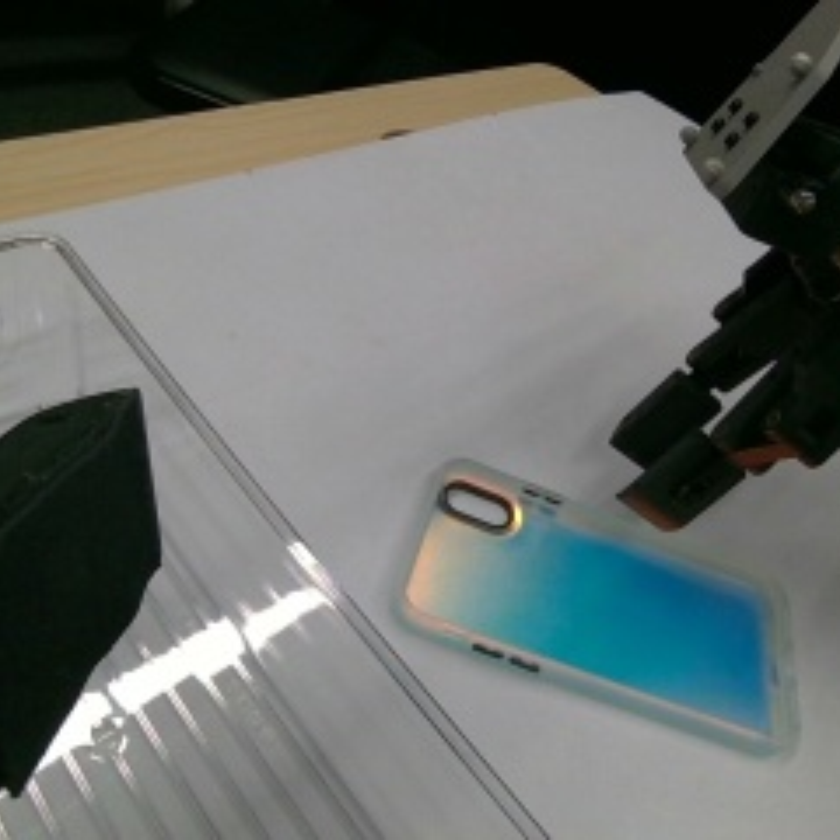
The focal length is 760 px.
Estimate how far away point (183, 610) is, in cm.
23.5
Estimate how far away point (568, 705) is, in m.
0.249
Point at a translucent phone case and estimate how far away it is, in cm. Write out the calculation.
Position in the image: (558, 589)
Opposite edges: (420, 538), (790, 678)
Apparent span = √((790 - 420)² + (678 - 538)²) = 396 px
Physical span ≈ 14.6 cm
Distance from the camera = focal length × physical span / apparent span = 760 × 14.6 / 396 = 28.0 cm
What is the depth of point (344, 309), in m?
0.355
